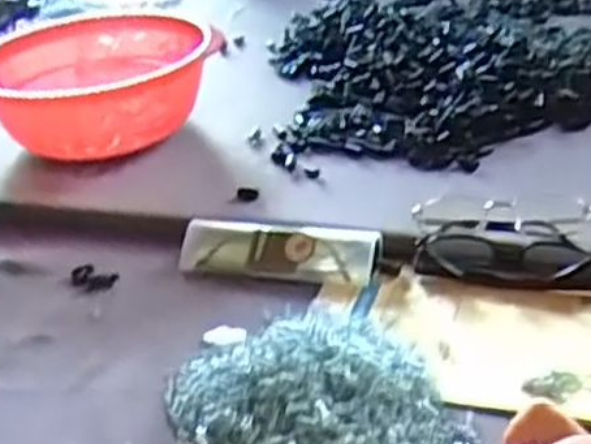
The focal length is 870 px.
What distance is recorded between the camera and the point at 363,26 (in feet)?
3.273

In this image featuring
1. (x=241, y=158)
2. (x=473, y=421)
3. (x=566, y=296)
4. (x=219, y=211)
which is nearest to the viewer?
(x=473, y=421)

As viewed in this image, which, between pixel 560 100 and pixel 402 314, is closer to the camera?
pixel 402 314

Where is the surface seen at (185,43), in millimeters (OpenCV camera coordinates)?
(-114, -185, 907)

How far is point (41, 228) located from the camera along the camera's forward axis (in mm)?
761

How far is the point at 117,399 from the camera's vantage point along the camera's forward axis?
0.559 meters

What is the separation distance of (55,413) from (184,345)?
0.095 metres

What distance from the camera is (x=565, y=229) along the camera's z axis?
644 millimetres

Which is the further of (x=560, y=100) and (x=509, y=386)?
(x=560, y=100)

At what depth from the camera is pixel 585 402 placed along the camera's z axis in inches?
20.23

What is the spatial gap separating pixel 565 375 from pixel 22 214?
48.9 centimetres

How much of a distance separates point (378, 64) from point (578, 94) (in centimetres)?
20.8

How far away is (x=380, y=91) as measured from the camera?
0.884m

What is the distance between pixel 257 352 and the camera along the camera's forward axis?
21.06 inches

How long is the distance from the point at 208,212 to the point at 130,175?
121 millimetres

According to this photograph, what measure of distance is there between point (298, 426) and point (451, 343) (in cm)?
13.8

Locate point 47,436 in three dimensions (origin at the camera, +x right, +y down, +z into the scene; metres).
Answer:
(-0.154, 0.134, 0.541)

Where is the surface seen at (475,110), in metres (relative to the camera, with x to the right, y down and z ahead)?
(0.168, -0.104, 0.807)

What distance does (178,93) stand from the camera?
83.8 centimetres

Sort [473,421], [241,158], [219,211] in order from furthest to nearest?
[241,158], [219,211], [473,421]

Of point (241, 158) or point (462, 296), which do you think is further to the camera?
point (241, 158)

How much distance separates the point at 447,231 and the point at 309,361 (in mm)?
188

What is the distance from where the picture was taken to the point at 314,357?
52.7cm
